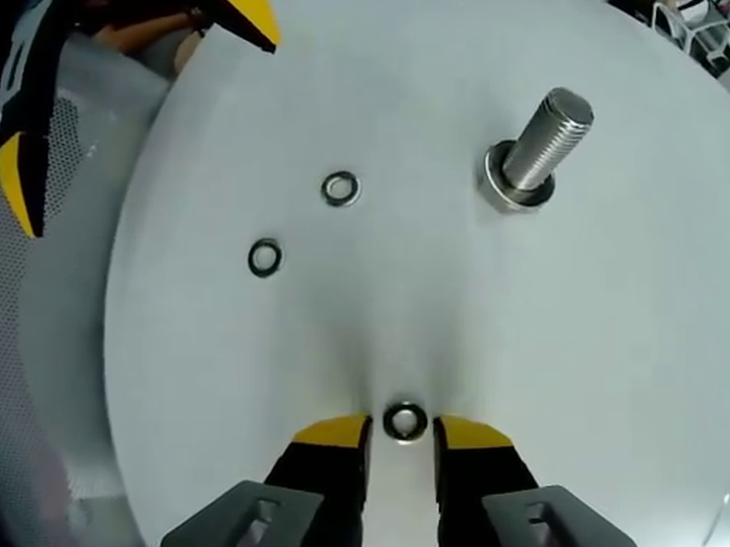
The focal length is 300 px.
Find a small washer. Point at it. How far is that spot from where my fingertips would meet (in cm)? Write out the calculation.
Where the fingertips would meet: at (396, 425), depth ≈ 12.5 cm
Small washer: at (344, 178), depth ≈ 13.8 cm
Ahead = object depth − fingertip depth = 13.8 − 12.5 = 1.3 cm
Right of the fingertips ≈ -2.5 cm
Down from the fingertips ≈ -11.4 cm
Distance = √(ahead² + right² + down²) = √(1.3² + (-2.5)² + (-11.4)²) = 11.7 cm
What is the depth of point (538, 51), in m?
0.155
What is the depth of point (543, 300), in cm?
12.7
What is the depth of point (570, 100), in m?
0.072
